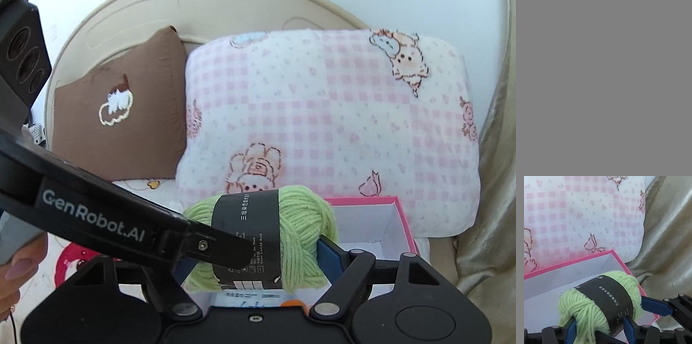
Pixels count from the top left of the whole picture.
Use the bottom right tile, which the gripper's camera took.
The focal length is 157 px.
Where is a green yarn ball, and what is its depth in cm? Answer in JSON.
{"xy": [598, 309], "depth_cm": 14.4}
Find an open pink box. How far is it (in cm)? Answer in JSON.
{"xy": [561, 267], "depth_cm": 32.6}
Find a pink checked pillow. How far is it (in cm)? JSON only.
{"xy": [535, 206], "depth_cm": 30.1}
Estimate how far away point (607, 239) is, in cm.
44.2
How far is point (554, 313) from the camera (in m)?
0.36
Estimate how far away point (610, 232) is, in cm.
43.9
